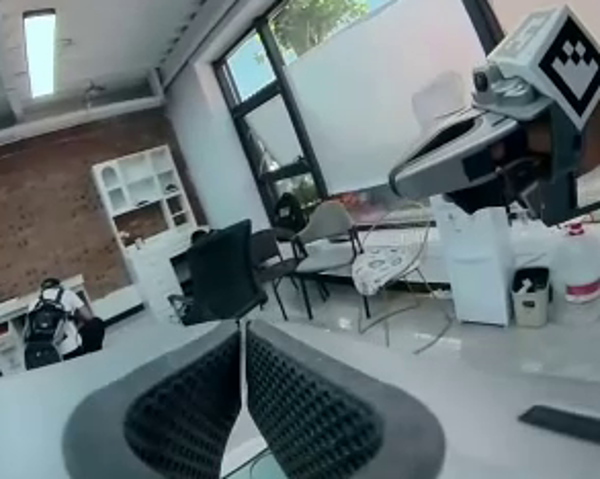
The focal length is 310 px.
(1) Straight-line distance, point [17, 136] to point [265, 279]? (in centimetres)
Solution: Approximately 486 cm.
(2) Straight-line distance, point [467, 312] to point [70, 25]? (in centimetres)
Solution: Approximately 542 cm.
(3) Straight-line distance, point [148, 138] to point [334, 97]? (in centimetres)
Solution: Approximately 416 cm.
